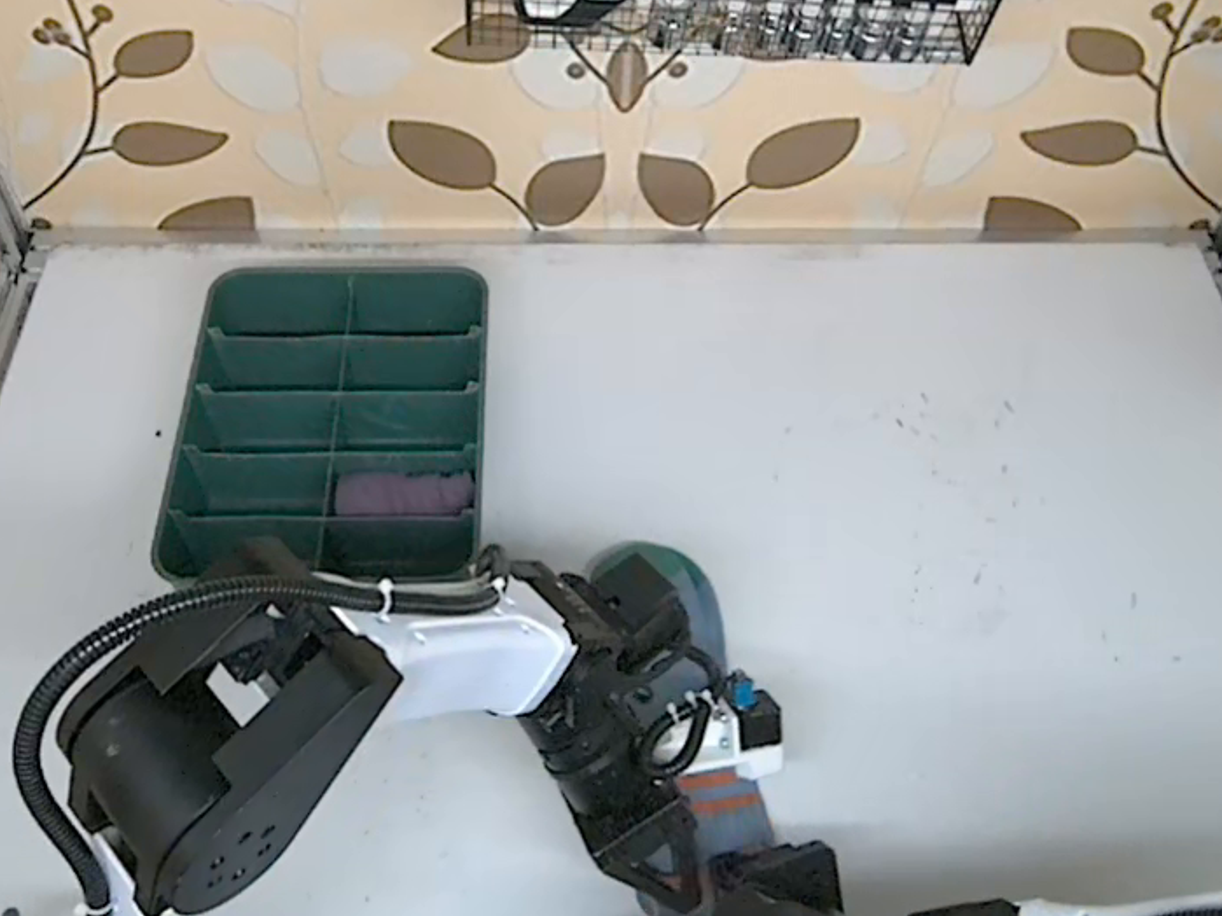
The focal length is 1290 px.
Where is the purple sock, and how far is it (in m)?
(355, 492), 0.980 m
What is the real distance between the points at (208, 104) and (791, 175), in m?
0.535
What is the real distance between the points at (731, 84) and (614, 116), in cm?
10.7
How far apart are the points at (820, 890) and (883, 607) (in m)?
0.279
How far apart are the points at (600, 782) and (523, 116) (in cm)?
61.1
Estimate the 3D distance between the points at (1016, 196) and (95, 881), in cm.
102.2
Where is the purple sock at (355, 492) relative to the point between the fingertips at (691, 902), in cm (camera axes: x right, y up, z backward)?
-23.9, 25.1, -14.8
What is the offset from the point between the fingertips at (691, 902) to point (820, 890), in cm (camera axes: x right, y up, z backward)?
6.7, 3.9, 7.7
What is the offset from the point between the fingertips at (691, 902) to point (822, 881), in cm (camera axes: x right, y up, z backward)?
6.8, 4.4, 7.6
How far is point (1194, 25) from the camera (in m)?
1.079
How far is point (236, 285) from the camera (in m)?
1.078
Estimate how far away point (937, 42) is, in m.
0.894
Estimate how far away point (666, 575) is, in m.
0.789
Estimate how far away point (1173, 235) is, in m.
1.250
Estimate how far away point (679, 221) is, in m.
1.255
